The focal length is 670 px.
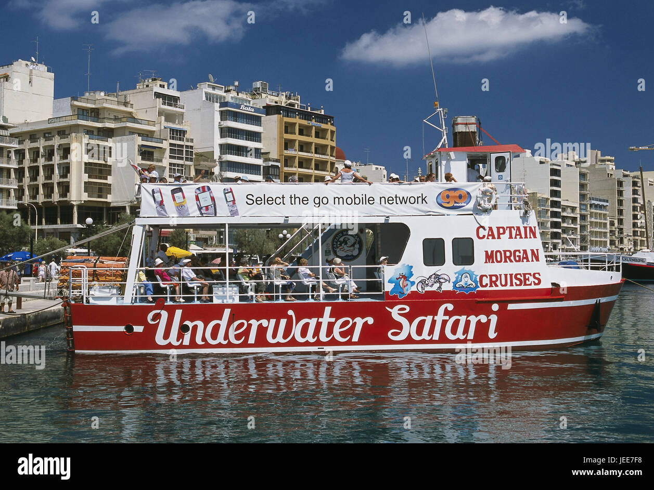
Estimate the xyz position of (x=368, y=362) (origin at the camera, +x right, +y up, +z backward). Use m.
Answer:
(0.95, -2.69, -15.14)

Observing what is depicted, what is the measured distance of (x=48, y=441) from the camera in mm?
9619

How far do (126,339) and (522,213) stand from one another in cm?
1007

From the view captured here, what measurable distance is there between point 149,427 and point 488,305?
27.9 feet

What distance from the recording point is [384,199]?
16338 millimetres

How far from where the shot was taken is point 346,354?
16.0 meters

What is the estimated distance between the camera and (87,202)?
68170 mm

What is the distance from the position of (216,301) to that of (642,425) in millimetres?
9508

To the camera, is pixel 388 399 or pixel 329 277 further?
pixel 329 277

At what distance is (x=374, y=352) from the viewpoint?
15.8 m

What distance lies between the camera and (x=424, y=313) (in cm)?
1558

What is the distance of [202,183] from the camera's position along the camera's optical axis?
53.0 feet

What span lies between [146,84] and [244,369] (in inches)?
2775

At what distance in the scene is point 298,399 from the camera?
1204 centimetres

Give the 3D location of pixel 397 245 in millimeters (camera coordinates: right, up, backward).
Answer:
(1895, -14, -17804)

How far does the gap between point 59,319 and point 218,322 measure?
13.5 meters

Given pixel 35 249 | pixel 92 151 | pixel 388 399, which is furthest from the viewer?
pixel 92 151

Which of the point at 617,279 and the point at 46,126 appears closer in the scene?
the point at 617,279

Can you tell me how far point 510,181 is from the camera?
18884 mm

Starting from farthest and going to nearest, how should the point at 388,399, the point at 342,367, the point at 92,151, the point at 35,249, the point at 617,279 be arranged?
the point at 92,151
the point at 35,249
the point at 617,279
the point at 342,367
the point at 388,399

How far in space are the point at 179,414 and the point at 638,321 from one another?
21.7 meters

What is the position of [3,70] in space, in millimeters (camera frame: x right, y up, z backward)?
(-37234, 20148, -76850)

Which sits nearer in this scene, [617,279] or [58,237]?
[617,279]
